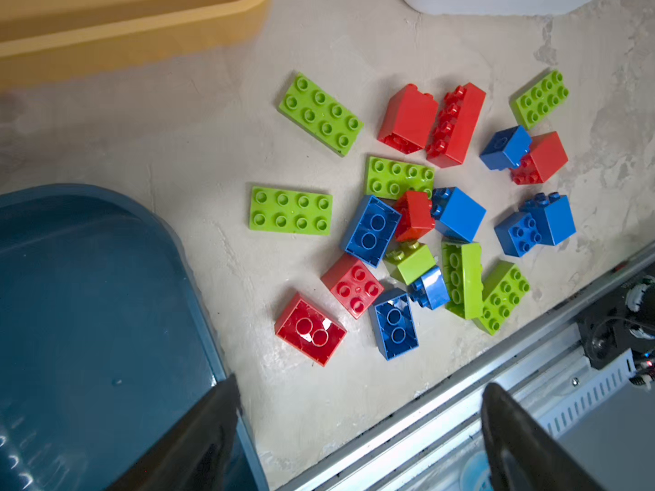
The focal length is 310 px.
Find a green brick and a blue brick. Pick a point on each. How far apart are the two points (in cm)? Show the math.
Green brick: pixel (308, 105), depth ≈ 24.1 cm
Blue brick: pixel (372, 228), depth ≈ 25.2 cm
Offset in the image plane ≈ 10.4 cm
Depth offset = 25.2 - 24.1 = 1.1 cm
Total distance = √(offset in the image plane² + depth offset²) = √(10.4² + 1.1²) = 10.5 cm
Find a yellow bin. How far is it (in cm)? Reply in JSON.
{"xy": [34, 22], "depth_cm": 19.4}
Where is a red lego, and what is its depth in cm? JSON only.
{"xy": [305, 327], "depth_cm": 24.3}
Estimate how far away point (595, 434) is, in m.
0.373
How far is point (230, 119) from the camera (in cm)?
23.4
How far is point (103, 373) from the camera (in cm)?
21.3
